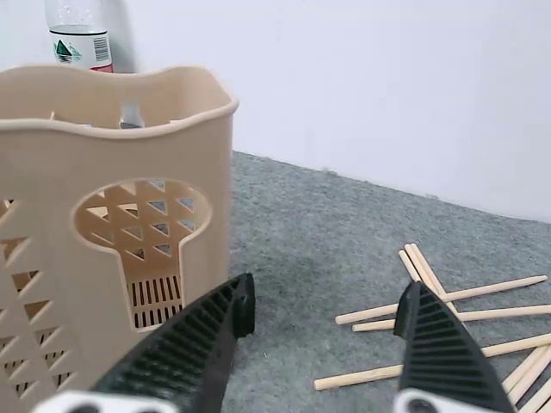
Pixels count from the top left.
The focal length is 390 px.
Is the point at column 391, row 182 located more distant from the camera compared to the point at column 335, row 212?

yes

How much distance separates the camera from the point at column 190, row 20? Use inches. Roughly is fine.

Roughly 18 inches.

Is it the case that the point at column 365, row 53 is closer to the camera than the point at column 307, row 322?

no

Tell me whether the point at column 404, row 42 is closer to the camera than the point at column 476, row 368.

no

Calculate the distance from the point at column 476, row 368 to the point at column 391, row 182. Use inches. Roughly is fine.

Somewhere around 15 inches.

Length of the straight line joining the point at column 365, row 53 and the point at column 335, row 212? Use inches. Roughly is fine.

Around 7 inches, point to point.

